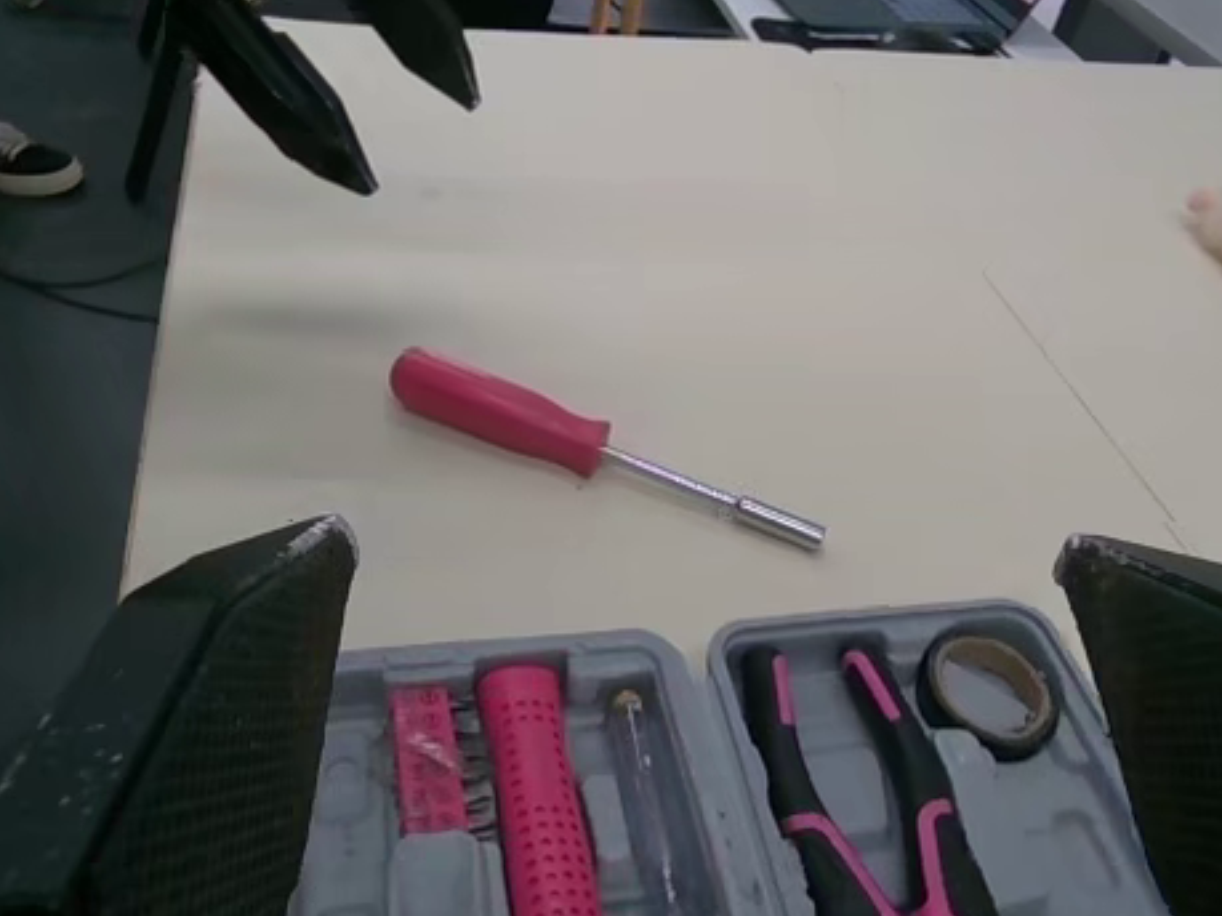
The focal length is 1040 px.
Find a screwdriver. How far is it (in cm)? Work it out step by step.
Location: (448, 392)
Endpoints: (393, 372), (824, 534)
Apparent size = √((824 − 393)² + (534 − 372)²) = 460 px
Real size ≈ 17.2 cm
Depth = focal length × real size / apparent size = 1040 × 17.2 / 460 = 38.9 cm
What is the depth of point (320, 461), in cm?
38.0
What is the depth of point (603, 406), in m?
0.420
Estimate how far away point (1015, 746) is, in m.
0.309
